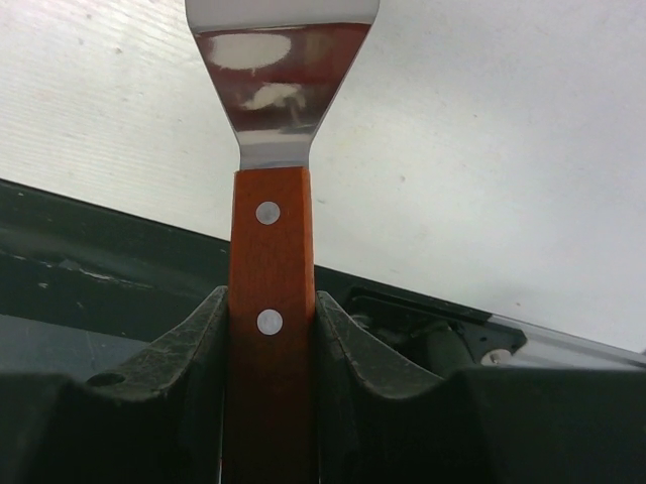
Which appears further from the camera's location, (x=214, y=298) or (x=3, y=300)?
(x=3, y=300)

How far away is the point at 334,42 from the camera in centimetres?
11.7

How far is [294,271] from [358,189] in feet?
0.658

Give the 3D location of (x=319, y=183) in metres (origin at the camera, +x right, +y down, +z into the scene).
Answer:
(-0.003, -0.041, 0.303)

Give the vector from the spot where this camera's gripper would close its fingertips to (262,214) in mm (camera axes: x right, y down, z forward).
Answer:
(1, -26, -24)

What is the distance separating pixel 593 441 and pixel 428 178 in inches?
11.53

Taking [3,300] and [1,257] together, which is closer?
[1,257]

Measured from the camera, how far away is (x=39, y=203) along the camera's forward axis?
27.8 cm

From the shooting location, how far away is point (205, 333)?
97 mm

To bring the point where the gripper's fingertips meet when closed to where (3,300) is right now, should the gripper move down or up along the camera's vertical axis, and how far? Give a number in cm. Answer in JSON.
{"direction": "down", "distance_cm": 2.9}

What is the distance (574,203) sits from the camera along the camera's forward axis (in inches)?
13.78

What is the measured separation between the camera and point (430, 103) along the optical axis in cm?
27.7

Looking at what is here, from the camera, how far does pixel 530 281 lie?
1.325 ft

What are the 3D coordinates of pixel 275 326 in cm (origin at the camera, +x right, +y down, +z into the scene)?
(-1.3, 2.2, 11.5)

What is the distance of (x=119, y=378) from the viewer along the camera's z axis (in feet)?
0.225

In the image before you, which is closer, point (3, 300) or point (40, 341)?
point (3, 300)

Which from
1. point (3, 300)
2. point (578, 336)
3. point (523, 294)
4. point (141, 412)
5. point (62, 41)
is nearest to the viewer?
point (141, 412)

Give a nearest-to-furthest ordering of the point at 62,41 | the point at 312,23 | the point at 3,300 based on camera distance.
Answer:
the point at 312,23 → the point at 62,41 → the point at 3,300

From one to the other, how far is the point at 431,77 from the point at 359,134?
53 millimetres

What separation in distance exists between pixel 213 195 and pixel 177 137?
48 millimetres

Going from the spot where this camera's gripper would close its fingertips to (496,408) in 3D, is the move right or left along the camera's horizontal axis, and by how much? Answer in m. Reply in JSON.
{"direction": "right", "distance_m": 0.031}

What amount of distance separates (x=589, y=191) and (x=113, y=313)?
0.386m

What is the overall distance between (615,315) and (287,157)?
445 millimetres

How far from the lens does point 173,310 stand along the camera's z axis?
359mm

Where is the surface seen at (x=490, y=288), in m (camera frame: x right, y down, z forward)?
(0.146, 0.041, 0.402)

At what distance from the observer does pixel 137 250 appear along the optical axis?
1.032 ft

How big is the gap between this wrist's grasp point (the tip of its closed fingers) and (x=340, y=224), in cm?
18.7
